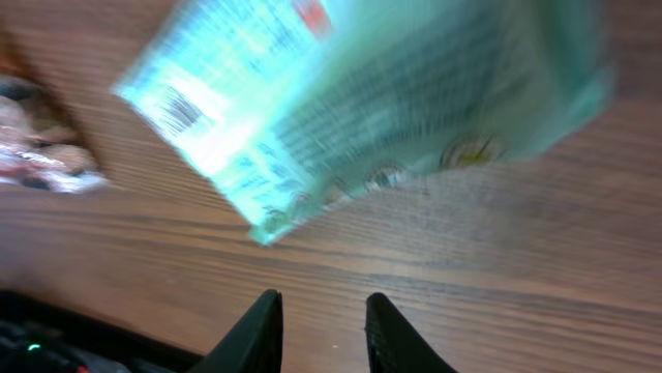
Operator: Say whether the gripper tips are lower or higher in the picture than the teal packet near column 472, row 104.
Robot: lower
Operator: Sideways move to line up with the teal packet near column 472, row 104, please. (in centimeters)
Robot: right: 4.0 centimeters
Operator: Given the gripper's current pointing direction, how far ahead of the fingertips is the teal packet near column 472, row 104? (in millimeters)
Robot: 22 millimeters
